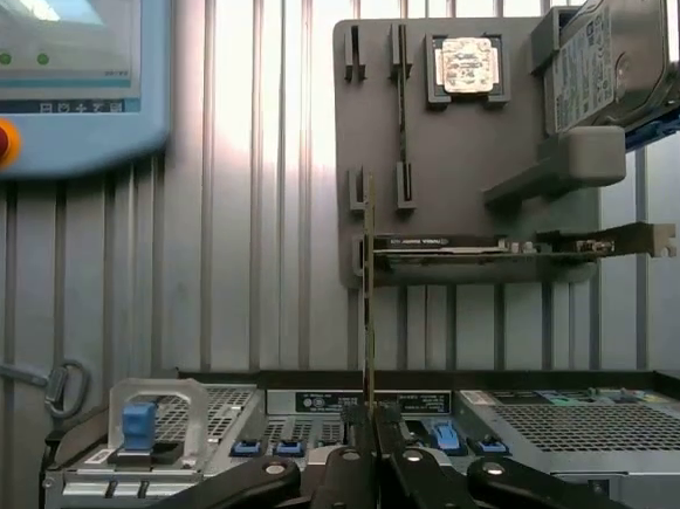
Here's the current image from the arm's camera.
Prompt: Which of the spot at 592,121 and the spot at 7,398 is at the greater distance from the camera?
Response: the spot at 7,398

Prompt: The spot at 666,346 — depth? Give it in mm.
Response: around 372 millimetres

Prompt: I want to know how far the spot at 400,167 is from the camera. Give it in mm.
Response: around 352 millimetres

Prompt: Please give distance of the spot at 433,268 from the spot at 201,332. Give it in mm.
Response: around 192 millimetres

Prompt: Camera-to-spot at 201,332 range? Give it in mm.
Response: around 368 millimetres

